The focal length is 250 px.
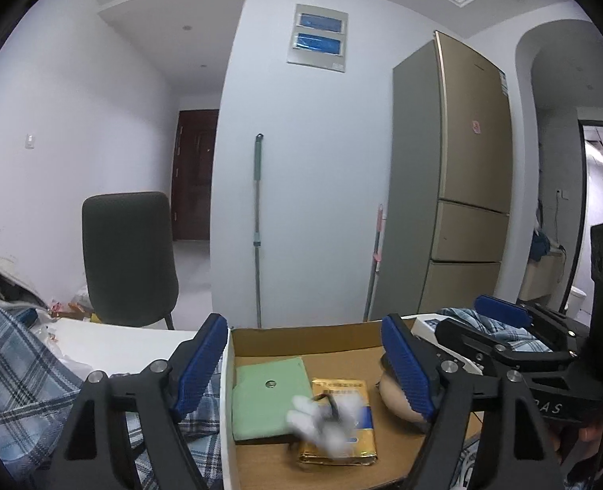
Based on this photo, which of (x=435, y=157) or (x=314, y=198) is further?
(x=314, y=198)

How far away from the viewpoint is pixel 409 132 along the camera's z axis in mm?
1054

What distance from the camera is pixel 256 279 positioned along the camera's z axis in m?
1.30

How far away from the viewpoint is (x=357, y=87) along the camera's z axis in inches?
45.58

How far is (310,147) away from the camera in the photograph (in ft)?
3.96

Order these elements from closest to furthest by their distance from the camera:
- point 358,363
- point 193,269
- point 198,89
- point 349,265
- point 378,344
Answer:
point 358,363, point 378,344, point 349,265, point 193,269, point 198,89

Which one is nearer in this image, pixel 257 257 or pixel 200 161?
pixel 257 257

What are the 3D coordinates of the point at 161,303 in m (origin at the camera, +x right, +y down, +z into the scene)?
(-0.584, 0.238, 0.876)

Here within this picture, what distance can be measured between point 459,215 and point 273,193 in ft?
2.93

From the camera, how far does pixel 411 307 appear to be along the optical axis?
1038 mm

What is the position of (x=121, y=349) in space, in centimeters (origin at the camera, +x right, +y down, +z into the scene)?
(-22.8, 12.9, 22.6)

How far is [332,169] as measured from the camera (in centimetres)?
124.9

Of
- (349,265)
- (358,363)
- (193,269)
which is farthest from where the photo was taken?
(193,269)

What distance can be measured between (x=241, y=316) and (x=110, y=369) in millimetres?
1203

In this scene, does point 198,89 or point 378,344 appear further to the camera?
point 198,89

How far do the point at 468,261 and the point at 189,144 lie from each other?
12.940 feet

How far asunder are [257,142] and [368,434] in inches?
48.59

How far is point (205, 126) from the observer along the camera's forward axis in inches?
132.75

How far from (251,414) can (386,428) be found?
12.0 cm

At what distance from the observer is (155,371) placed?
0.223ft

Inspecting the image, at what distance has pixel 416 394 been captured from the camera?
0.234 feet

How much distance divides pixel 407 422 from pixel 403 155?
4.016ft

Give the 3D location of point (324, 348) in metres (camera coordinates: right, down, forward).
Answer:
(0.026, 0.121, 0.268)
